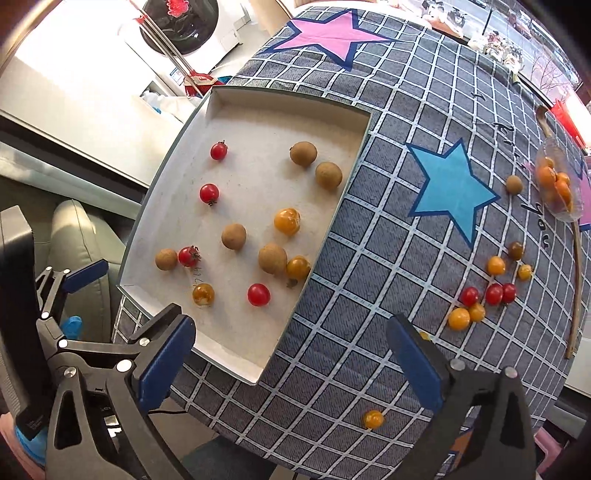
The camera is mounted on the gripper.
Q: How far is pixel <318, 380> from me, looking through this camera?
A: 0.21 m
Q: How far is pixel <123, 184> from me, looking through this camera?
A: 0.71 m
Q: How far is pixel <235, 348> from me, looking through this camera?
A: 0.22 m
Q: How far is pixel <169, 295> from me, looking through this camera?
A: 0.24 m
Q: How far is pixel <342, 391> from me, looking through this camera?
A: 0.20 m
